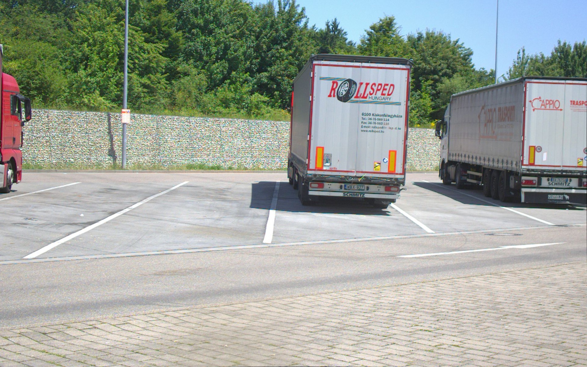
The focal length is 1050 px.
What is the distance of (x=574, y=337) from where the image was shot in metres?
8.50

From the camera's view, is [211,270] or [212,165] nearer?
[211,270]

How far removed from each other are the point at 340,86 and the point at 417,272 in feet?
43.1

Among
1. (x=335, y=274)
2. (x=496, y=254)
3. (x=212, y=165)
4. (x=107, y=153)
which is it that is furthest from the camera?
(x=212, y=165)

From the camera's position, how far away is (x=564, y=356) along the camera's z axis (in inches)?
306

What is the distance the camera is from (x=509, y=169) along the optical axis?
1414 inches

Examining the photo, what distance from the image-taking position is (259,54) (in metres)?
58.1

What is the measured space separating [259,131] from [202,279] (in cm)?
4192

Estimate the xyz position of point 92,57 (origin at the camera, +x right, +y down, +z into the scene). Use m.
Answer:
(-9.83, -6.01, 51.78)

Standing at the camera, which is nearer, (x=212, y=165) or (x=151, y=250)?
(x=151, y=250)

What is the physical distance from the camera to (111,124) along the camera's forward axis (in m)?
48.2

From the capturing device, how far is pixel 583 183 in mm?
32193

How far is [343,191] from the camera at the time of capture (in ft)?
96.5

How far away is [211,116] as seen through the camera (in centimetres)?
5427

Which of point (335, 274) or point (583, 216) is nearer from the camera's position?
point (335, 274)

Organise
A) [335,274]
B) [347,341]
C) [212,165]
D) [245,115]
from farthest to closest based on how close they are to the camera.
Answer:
1. [245,115]
2. [212,165]
3. [335,274]
4. [347,341]

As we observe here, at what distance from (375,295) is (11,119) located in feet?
66.8

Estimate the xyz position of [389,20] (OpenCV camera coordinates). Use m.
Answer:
(6.49, -10.53, 69.67)

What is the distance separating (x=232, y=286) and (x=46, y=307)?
8.60 ft

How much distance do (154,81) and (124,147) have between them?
17.3 ft

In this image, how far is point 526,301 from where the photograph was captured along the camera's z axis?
413 inches

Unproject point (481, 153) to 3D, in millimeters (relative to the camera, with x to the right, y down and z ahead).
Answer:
(7278, -1018, 40053)

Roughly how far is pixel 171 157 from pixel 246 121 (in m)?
5.45
